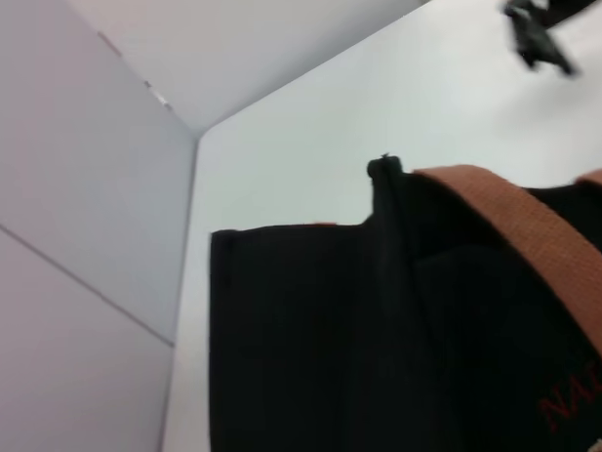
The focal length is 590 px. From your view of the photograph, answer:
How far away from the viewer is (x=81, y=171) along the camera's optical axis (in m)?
0.672

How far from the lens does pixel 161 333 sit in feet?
2.212

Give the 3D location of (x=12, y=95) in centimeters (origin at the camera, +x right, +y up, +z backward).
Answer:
(-30.2, 13.7, -62.8)

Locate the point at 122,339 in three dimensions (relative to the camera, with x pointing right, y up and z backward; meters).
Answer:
(-0.185, -0.118, -0.618)

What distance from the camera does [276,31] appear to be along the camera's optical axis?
0.879 metres

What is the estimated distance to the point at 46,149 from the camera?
63.7 centimetres

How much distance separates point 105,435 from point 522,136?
1.585 ft

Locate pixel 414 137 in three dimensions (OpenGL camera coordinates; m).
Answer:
(0.126, 0.099, -0.665)

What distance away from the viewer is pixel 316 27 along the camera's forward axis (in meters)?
0.884

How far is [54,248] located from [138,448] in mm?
211

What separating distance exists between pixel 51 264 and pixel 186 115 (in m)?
0.429

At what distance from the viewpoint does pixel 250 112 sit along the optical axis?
0.913 m

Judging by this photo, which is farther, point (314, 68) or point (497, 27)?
point (314, 68)

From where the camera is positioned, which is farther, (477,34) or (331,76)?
(331,76)

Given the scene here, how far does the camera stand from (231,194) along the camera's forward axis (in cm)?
80.6

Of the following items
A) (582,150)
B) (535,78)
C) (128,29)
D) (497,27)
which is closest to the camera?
(582,150)

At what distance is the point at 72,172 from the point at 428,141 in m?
0.392

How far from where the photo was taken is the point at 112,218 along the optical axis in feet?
2.245

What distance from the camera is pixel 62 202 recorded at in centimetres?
62.4

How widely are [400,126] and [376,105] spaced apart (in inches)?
2.51

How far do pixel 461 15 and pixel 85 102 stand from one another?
48.0 centimetres

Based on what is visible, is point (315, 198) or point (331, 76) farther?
point (331, 76)

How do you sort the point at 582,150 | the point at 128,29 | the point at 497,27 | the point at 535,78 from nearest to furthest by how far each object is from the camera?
the point at 582,150
the point at 535,78
the point at 497,27
the point at 128,29
